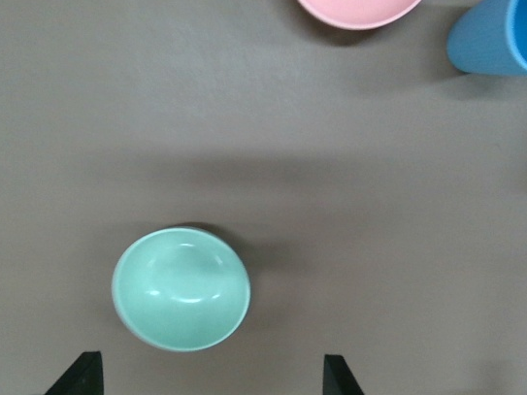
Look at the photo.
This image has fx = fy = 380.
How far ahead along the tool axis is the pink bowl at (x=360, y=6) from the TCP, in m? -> Close to 0.194 metres.
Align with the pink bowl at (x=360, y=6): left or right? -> Should be right.
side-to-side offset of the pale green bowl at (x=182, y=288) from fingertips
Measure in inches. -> 2.0 inches to the left, approximately.
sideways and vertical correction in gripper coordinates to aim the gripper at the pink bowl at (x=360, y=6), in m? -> You'd move 0.119 metres to the right and 0.234 metres up.
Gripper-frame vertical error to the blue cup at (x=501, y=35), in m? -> For the arm to point straight at the blue cup at (x=501, y=35), its up/down shift in the gripper's own frame is 0.184 metres up.
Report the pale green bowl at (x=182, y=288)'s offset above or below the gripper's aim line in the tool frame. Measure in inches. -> Go 1.6 inches down.
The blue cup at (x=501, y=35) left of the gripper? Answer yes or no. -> No.
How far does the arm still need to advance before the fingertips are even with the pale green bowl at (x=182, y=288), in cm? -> Around 25.5 centimetres forward.
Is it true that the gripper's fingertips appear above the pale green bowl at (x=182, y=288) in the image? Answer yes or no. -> No.
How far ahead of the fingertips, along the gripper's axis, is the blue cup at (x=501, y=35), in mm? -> About 126 millimetres.
